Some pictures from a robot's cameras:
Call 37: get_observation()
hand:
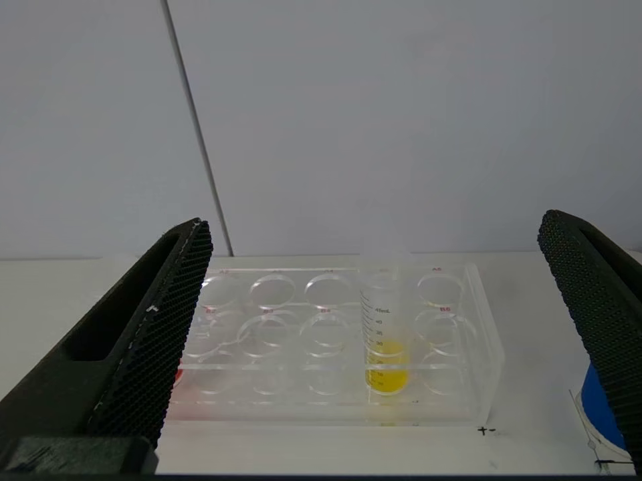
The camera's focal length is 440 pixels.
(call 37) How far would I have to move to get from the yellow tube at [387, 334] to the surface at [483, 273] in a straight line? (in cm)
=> About 18.4 centimeters.
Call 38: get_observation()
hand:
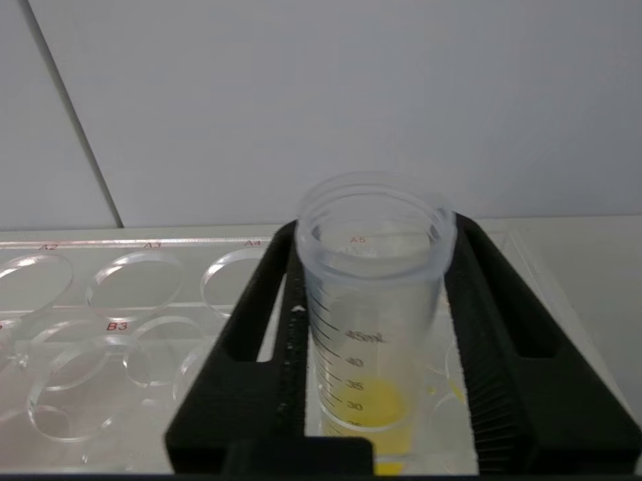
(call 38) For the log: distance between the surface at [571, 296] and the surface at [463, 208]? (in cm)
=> My estimate is 8.3 centimeters.
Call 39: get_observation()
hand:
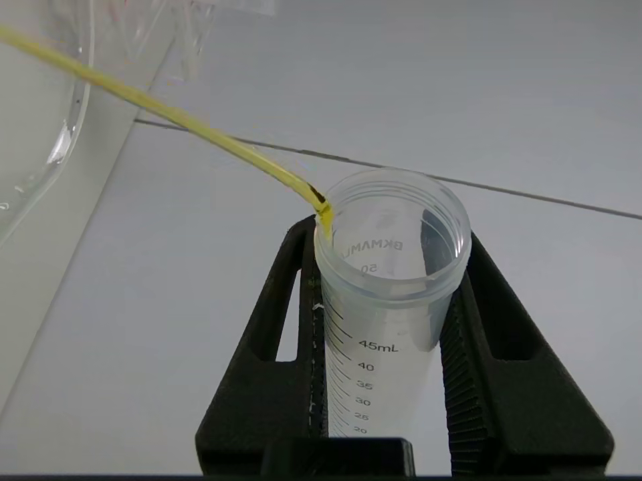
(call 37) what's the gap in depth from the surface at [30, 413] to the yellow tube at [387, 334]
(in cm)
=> The yellow tube at [387, 334] sits 17.1 centimeters further back.
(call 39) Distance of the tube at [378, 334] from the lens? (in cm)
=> Close to 13.6 centimeters.
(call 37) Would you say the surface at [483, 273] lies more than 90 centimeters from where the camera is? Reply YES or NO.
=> NO
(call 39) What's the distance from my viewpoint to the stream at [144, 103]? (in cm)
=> 38.3 centimeters, roughly.
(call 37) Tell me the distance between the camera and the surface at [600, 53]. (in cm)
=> Looks like 29.6 centimeters.
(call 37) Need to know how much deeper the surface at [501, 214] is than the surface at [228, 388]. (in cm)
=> It's 7.9 centimeters farther away.
